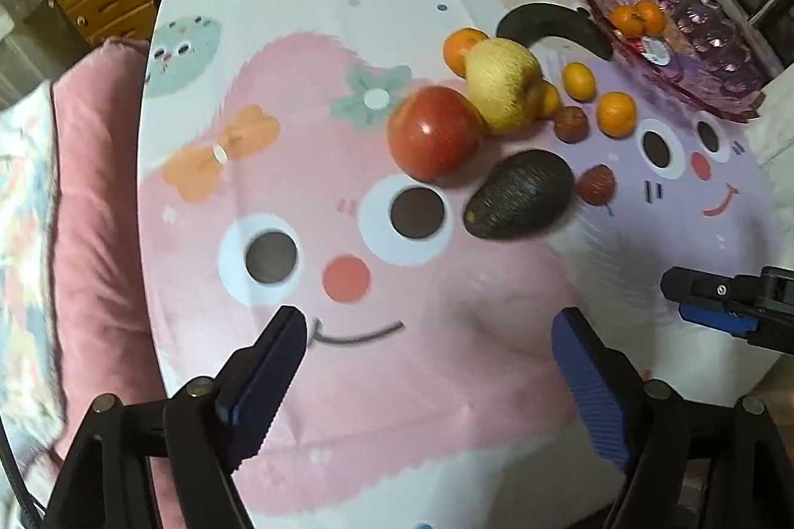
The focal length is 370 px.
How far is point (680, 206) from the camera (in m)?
0.30
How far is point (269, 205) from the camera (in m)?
0.26
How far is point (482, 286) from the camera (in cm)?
26.1
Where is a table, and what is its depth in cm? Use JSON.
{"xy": [365, 499], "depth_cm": 20.7}
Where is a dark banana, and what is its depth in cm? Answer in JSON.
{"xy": [554, 26], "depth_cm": 32.8}
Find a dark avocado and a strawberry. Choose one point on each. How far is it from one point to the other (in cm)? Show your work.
Dark avocado: at (517, 193), depth ≈ 23.5 cm
Strawberry: at (596, 183), depth ≈ 26.9 cm
Offset in the image plane ≈ 7.5 cm
Depth offset = 26.9 - 23.5 = 3.4 cm
Total distance = √(offset in the image plane² + depth offset²) = √(7.5² + 3.4²) = 8.2 cm
